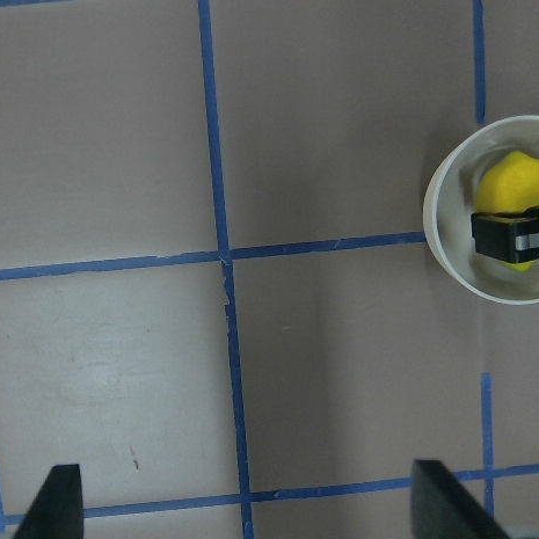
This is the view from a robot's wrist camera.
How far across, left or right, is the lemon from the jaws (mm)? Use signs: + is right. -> +246
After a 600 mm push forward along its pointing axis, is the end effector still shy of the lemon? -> nope
